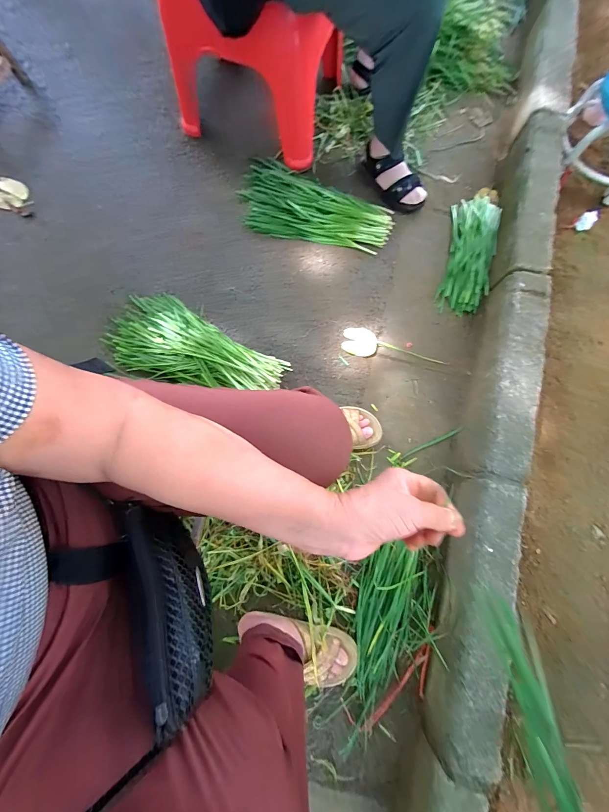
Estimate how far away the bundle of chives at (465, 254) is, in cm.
86.2
